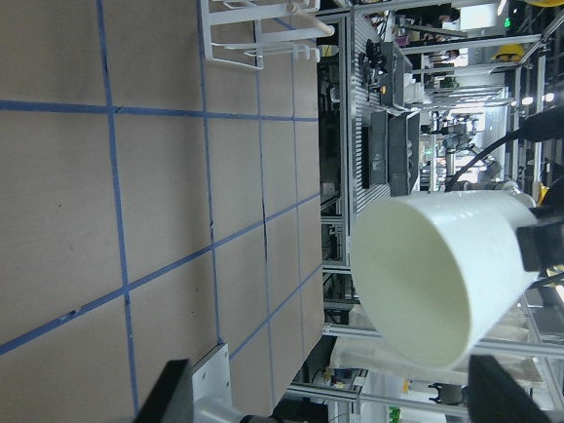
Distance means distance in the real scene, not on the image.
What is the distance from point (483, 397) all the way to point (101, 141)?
55.0cm

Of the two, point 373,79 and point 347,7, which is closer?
point 347,7

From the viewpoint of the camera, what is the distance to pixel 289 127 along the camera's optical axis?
122.3cm

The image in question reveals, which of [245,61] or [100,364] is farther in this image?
[245,61]

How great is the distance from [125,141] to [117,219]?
0.107 m

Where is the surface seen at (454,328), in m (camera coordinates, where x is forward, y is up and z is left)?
(0.254, -0.066, -0.097)

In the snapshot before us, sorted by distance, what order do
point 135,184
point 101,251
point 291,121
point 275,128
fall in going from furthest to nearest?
point 291,121
point 275,128
point 135,184
point 101,251

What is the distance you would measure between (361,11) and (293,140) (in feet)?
3.295

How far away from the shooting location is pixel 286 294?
1.228 meters

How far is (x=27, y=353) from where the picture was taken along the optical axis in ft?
1.598

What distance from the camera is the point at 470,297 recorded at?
241 mm

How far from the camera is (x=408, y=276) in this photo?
0.913 feet

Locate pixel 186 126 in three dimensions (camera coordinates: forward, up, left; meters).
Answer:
(0.758, 0.143, 0.160)

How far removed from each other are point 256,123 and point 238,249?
28.9 centimetres

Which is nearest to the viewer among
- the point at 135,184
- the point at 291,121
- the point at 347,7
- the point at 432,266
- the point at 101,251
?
the point at 432,266

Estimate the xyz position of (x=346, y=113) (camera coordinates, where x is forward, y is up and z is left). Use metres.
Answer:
(2.003, 0.437, -0.287)

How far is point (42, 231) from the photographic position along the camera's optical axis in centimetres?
50.0

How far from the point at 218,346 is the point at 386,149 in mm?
1576

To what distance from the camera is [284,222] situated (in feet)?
3.939

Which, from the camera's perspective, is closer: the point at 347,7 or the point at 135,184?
the point at 135,184

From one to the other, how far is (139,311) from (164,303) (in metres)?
0.059

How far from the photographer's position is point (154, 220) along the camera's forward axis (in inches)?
26.90

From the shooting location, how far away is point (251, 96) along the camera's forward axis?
0.993 metres
